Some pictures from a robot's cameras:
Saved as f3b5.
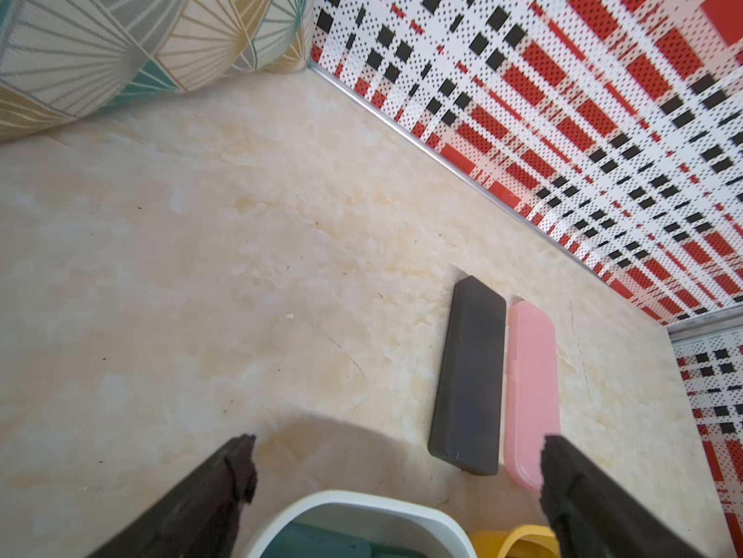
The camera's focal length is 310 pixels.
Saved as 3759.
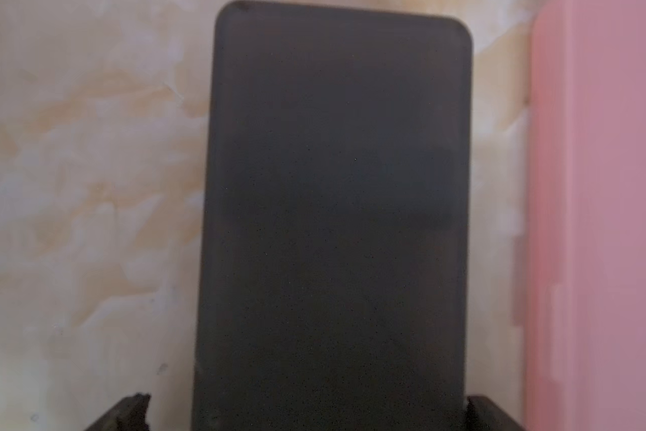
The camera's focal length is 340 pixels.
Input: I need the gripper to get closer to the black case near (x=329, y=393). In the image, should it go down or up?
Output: up
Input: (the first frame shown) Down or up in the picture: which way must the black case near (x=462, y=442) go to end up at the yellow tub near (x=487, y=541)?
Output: down
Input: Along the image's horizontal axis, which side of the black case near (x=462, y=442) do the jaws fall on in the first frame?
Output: left
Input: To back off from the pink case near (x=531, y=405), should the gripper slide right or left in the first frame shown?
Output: left
